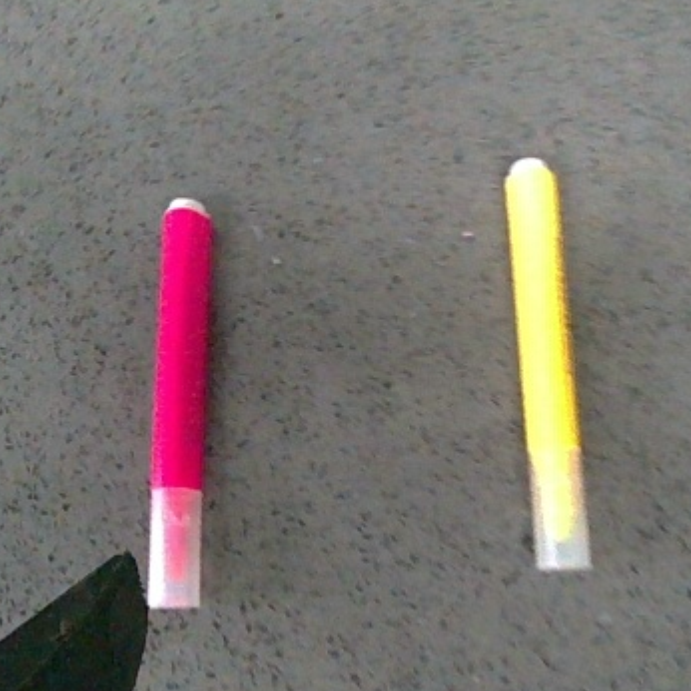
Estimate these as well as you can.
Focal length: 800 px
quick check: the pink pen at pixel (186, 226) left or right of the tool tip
left
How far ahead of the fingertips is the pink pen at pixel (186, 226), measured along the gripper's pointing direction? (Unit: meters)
0.176 meters
